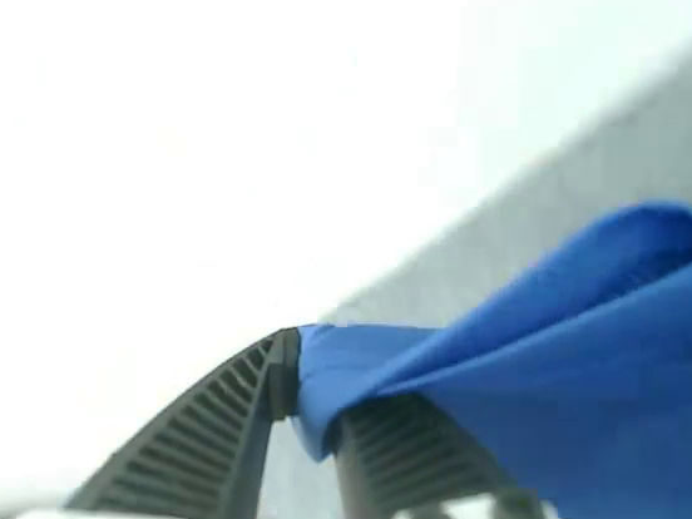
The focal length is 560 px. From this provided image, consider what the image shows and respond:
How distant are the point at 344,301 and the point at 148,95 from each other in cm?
25.1

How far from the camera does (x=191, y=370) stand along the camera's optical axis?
536mm

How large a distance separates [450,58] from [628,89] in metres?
0.157

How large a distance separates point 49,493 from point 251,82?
1.716 ft

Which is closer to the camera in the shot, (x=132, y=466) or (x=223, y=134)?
(x=132, y=466)

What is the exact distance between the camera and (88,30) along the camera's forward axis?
32.1 centimetres

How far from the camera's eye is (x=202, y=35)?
339 mm

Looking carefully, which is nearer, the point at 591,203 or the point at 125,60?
the point at 125,60

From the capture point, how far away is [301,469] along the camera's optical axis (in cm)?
46.2

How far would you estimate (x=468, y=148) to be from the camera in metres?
0.444

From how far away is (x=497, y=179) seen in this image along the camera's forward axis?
1.548ft

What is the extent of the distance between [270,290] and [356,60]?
0.687 ft

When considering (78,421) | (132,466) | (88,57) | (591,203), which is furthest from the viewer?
(78,421)

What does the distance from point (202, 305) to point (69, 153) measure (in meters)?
0.170

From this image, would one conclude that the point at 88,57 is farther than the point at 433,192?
No

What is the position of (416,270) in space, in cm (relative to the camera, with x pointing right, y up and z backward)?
(6.2, -0.9, -49.8)

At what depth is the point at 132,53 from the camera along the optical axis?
33.5cm

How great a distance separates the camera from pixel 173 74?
0.350 metres

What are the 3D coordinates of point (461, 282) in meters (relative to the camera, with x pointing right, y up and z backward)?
(0.095, -0.019, -0.465)

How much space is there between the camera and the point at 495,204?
48.3 centimetres

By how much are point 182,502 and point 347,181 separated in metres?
0.368

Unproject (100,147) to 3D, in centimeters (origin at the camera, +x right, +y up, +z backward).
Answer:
(-16.1, 7.4, -36.9)

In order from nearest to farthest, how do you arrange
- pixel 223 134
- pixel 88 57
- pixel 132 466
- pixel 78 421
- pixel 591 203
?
pixel 132 466 < pixel 88 57 < pixel 223 134 < pixel 591 203 < pixel 78 421
